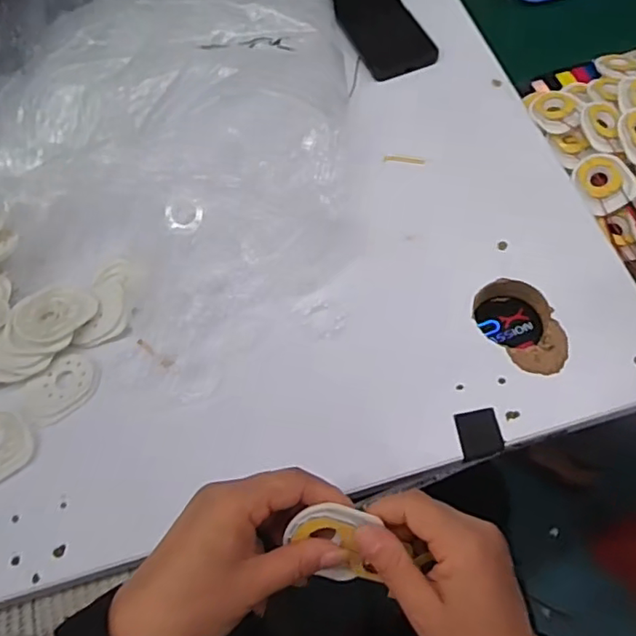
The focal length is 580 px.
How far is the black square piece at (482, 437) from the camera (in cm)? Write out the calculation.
Endpoints: (473, 410), (486, 458)
True size ≈ 3.6 cm
Apparent size = √((486 - 473)² + (458 - 410)²) = 50 px
Distance from the camera = focal length × true size / apparent size = 580 × 3.6 / 50 = 41.8 cm
